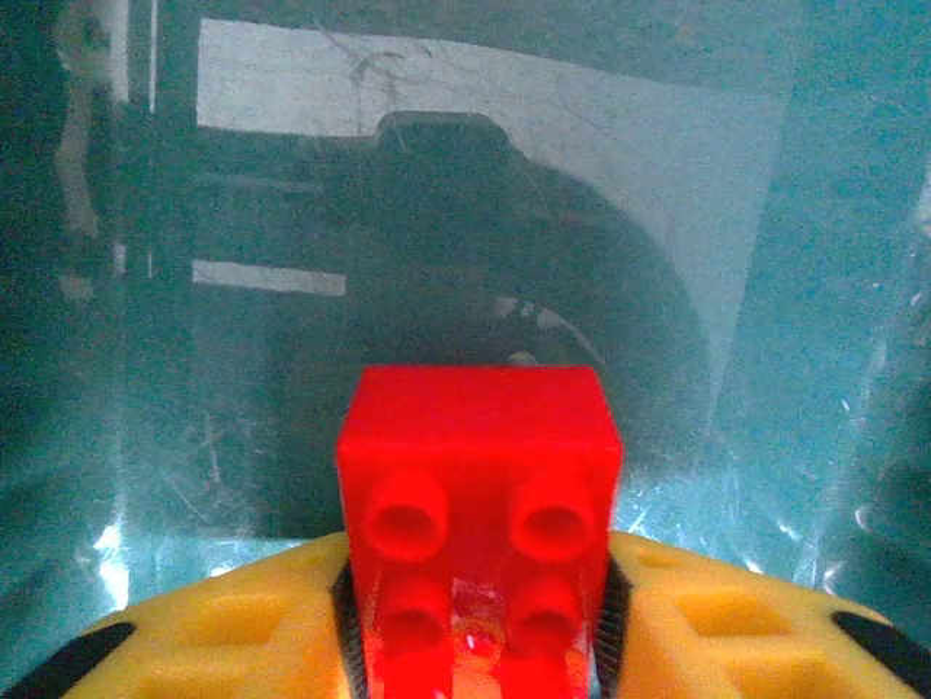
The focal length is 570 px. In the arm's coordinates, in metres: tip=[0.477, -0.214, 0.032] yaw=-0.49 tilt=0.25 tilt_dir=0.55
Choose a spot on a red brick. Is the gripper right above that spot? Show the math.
Red brick: pixel (480, 497)
Where the gripper would land: (481, 558)
Offset right in the image ≈ -0.003 m
Offset up in the image ≈ 0.025 m
Image right, in the arm's axes = (cos(yaw), sin(yaw)) = (cos(-0.49), sin(-0.49)) = (0.882, -0.471)
Image up, in the arm's axes = (-sin(yaw), cos(yaw)) = (0.471, 0.882)
Move = offset right * image right + offset up * image up = -0.003 * (0.882, -0.471) + 0.025 * (0.471, 0.882) = (0.009, 0.023) m
Goal = tip + move = (0.477, -0.214) + (0.009, 0.023) = (0.486, -0.191) m
Length of the move = sqrt(0.009^2 + 0.023^2) = 0.025 m
Lined up (within 0.02 m)? 0.025 >= 0.02, so no
